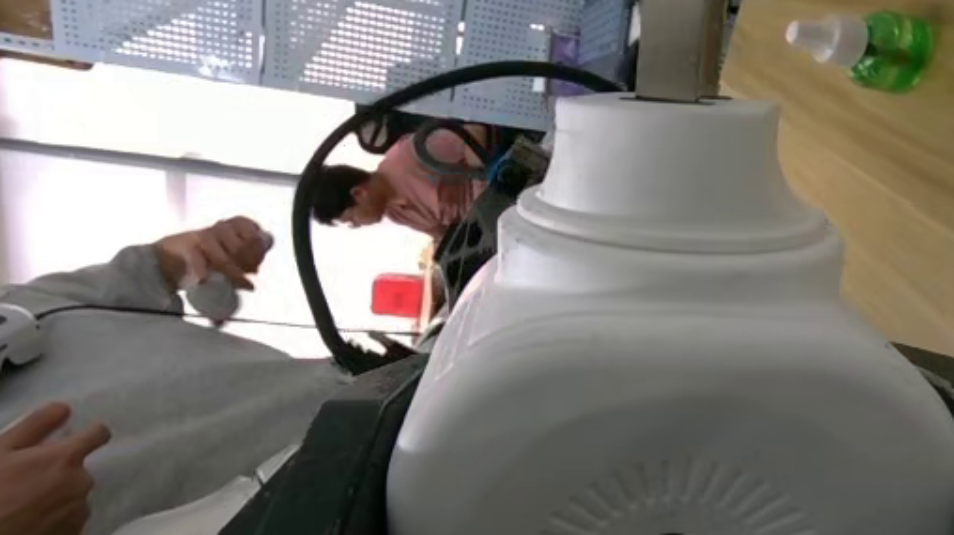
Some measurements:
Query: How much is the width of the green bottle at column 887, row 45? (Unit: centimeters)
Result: approx. 3.5 centimeters
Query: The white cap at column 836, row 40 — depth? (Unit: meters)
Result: approx. 0.399 meters
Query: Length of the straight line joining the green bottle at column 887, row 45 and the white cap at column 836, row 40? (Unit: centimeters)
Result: approx. 3.2 centimeters
